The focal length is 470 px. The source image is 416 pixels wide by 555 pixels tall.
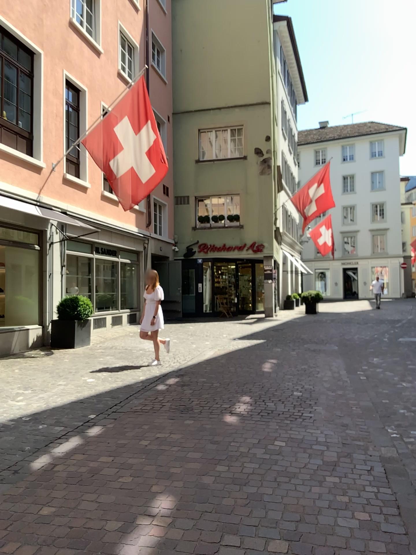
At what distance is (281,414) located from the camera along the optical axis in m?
4.63

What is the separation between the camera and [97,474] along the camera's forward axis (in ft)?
11.1

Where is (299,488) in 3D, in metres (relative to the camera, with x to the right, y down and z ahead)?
(0.61, 1.43, 3.16)

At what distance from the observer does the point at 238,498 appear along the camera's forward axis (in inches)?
117

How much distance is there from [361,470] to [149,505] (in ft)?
5.32

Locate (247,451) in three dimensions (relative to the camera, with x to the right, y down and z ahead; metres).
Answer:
(0.31, 1.43, 3.80)

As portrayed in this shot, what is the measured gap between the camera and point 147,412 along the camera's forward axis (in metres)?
4.93

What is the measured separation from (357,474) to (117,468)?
178cm

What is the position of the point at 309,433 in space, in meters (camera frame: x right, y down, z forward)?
(0.90, 1.40, 4.14)

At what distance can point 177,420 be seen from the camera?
4598mm

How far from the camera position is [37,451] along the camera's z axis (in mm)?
3943

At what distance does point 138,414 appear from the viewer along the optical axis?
4875 mm

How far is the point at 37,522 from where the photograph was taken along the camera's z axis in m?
2.70

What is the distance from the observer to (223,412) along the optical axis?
4773 millimetres
